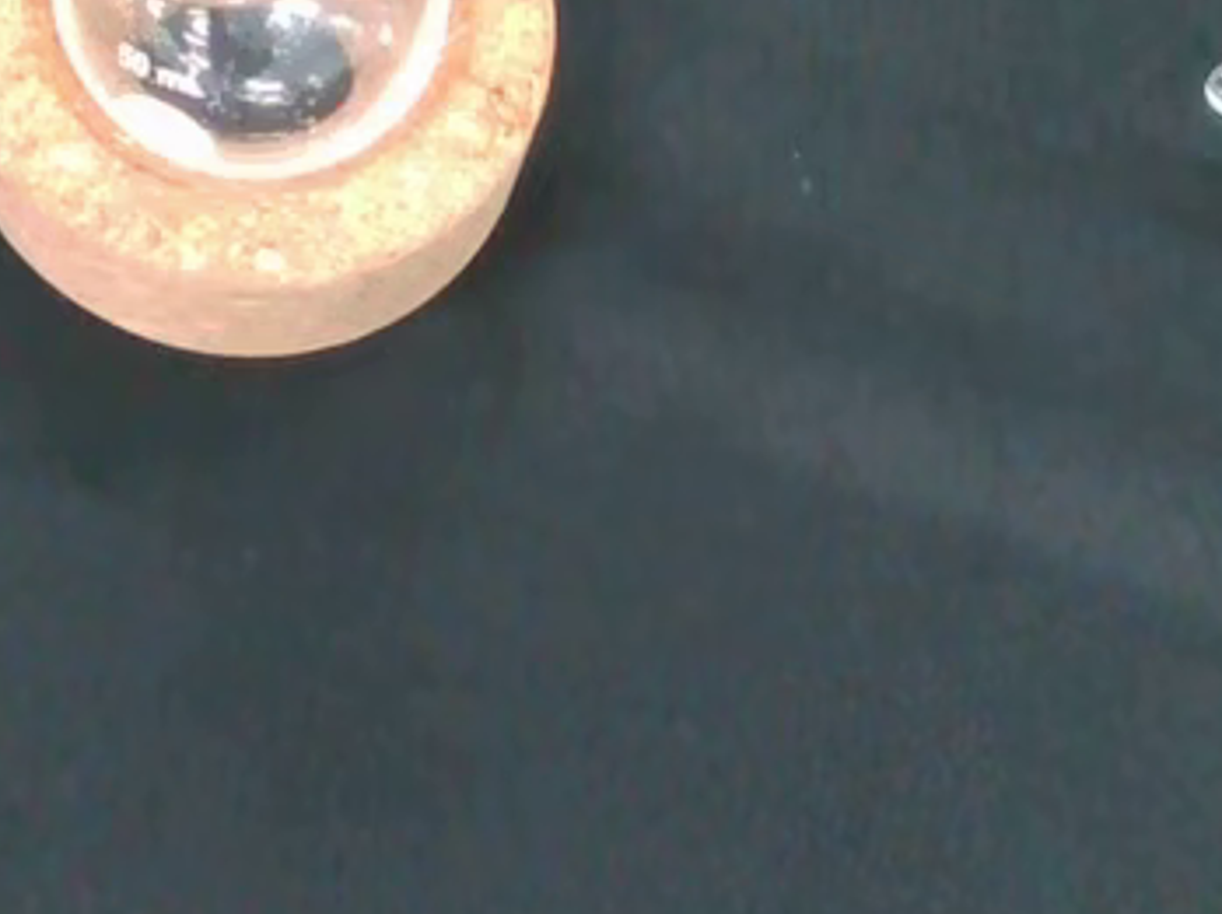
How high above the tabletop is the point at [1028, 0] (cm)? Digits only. 0
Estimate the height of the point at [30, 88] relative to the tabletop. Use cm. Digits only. 3
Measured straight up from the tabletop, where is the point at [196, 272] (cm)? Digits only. 3
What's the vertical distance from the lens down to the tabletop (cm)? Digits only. 28
